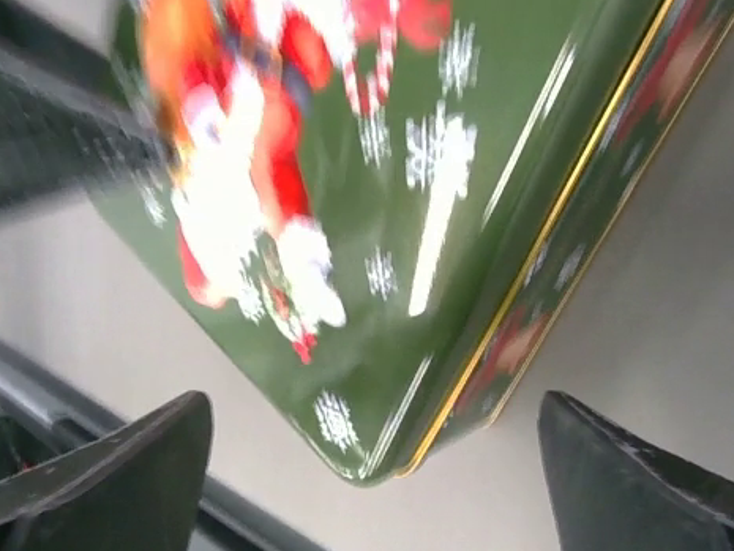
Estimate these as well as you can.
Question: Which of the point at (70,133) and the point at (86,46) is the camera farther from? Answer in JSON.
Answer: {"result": "point at (86,46)"}

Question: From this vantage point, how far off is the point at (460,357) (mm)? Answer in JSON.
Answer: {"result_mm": 136}

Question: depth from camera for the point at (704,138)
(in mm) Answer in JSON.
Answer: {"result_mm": 152}

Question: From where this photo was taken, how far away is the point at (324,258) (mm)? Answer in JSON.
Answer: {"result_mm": 151}

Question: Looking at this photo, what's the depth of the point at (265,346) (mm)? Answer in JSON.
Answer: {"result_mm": 170}

